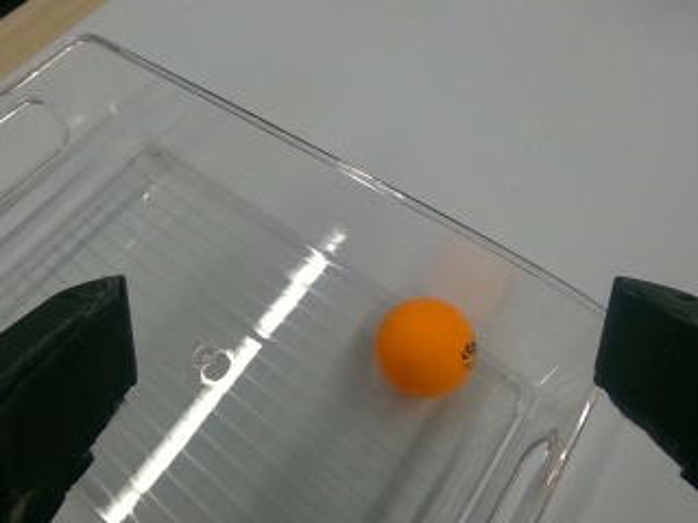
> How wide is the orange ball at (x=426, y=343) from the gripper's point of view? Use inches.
I'd put it at 1.5in.
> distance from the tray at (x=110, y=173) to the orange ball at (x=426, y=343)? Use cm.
I'd say 21.5cm.
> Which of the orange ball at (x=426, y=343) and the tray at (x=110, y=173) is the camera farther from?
The tray, by depth.
